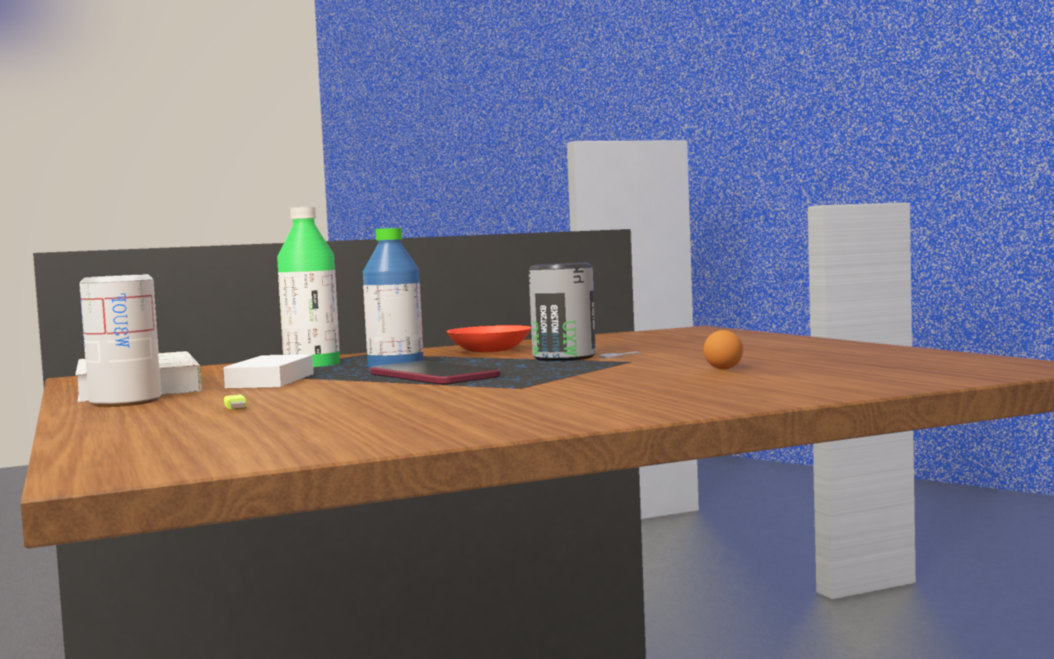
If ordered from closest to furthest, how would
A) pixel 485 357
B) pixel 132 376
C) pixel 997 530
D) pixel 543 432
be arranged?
pixel 543 432 < pixel 132 376 < pixel 485 357 < pixel 997 530

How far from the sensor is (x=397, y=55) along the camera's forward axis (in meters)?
5.985

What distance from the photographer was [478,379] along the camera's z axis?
1.114 metres

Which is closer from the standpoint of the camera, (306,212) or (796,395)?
(796,395)

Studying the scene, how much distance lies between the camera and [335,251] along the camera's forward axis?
1.691 m

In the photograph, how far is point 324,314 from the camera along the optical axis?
1.315 meters

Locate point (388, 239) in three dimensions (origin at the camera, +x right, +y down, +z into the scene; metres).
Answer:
(-0.160, -0.104, 1.267)

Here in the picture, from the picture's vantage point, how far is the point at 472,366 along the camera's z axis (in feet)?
3.818

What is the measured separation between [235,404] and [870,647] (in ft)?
6.431

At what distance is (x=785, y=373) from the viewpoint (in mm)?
1066

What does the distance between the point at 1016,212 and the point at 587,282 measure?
3.031m

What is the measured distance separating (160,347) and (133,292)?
0.595 meters

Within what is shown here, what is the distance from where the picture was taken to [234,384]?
1.131m

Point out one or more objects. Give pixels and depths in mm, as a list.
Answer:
- plug [235,402]: 975 mm
- can [562,311]: 1248 mm

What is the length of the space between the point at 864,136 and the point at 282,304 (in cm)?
331.9

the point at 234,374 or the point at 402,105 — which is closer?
the point at 234,374

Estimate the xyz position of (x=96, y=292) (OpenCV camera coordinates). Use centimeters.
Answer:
(-40.0, -3.5, 102.2)

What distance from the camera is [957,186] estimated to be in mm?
3930
